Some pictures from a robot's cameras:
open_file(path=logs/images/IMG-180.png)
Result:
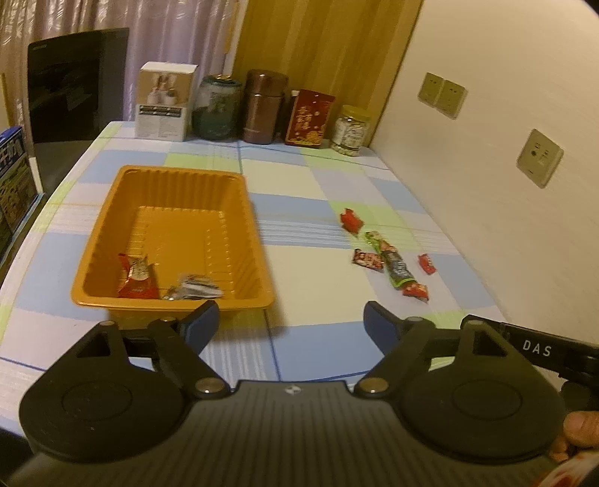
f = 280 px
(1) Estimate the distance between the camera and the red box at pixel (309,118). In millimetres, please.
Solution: 721
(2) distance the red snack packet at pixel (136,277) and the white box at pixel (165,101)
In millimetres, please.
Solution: 472
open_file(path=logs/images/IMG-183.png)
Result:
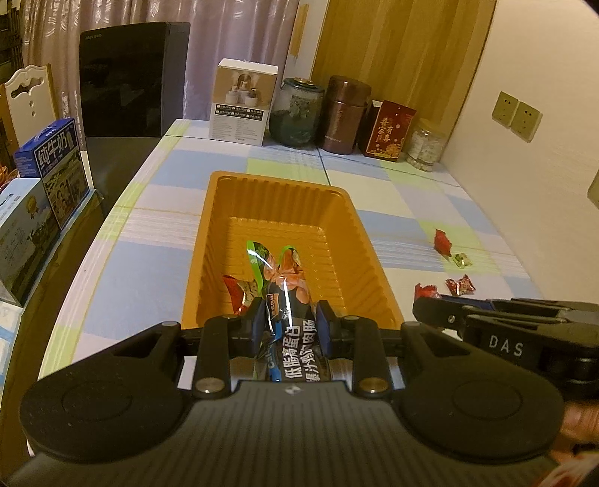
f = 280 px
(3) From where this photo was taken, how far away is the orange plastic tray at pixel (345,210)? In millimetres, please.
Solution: 414
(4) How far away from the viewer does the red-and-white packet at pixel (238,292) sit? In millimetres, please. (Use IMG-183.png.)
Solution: 295
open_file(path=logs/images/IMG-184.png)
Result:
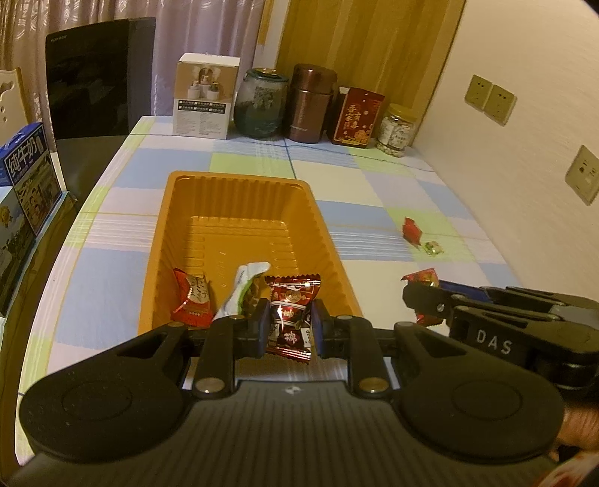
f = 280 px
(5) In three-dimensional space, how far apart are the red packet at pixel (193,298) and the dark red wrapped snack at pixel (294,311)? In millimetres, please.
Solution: 167
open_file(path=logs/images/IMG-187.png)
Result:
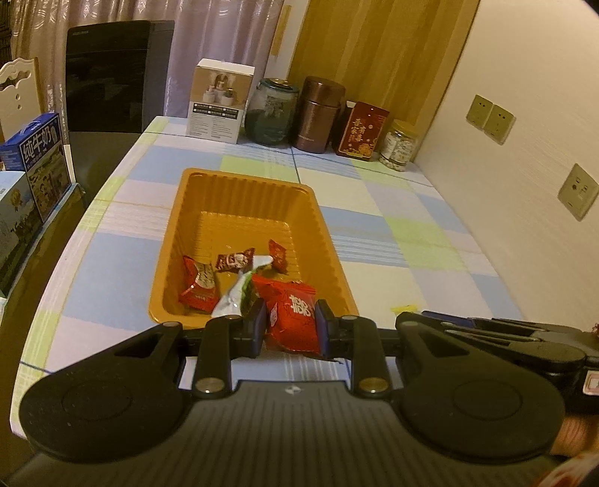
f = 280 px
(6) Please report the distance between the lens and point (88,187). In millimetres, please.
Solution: 864
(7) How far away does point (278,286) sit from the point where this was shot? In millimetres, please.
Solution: 162
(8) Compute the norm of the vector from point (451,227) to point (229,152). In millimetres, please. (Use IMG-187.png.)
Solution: 587
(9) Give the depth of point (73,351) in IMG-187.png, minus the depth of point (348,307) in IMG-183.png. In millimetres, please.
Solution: -124
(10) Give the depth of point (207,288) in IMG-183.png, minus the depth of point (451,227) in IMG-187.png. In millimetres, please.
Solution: -372
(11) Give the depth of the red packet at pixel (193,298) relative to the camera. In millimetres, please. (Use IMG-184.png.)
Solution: 277
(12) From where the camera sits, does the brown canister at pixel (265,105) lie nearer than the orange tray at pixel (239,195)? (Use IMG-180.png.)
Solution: nope
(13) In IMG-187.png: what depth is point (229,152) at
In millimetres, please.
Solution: 622
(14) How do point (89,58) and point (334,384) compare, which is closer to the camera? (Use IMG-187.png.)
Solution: point (334,384)
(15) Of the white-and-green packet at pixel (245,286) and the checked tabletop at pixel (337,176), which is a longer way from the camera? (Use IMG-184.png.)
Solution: checked tabletop
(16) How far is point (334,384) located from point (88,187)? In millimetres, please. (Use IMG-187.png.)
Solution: 1155
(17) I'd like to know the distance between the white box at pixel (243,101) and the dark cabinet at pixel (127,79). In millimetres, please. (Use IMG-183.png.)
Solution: 427
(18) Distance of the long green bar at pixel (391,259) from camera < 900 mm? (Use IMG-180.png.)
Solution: yep
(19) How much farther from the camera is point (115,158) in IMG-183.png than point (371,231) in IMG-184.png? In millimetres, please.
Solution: 324
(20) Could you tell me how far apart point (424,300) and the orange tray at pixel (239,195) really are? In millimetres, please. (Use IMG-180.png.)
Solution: 347
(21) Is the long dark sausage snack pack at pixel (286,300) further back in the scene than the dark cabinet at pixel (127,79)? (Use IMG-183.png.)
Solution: nope
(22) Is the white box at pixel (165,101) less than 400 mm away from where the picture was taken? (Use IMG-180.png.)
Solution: nope
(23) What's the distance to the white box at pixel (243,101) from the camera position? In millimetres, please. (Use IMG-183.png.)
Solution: 569
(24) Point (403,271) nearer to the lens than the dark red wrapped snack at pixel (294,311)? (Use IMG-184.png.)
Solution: nope
